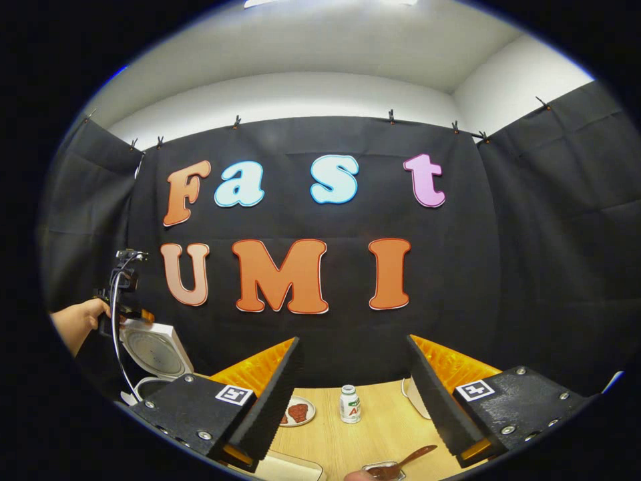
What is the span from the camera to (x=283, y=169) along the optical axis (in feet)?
2.799

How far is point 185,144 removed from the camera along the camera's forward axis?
922 millimetres

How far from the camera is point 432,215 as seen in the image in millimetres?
797

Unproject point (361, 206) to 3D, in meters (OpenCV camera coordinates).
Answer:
(0.157, -0.149, 0.807)

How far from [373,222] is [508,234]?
26.23 inches

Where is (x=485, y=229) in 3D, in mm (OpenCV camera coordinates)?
(754, -63, 775)

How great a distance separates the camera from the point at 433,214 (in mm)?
798

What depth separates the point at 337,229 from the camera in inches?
31.45

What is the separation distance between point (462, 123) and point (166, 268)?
2.737m

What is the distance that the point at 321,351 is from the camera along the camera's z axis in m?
0.753

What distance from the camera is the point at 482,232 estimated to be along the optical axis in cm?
77.4

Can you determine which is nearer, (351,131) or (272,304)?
(272,304)

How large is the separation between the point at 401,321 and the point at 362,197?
0.584m

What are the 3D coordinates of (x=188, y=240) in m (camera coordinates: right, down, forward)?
(-0.605, -0.002, 0.842)

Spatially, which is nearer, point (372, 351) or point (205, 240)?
point (372, 351)

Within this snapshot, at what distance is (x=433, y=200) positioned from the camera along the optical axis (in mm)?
800

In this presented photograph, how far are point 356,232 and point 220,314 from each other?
69.2 centimetres

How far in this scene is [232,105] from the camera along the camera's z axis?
1.027 m

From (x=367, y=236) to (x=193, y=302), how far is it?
83.4cm

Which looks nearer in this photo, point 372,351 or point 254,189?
point 372,351

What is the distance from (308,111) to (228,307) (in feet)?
4.139
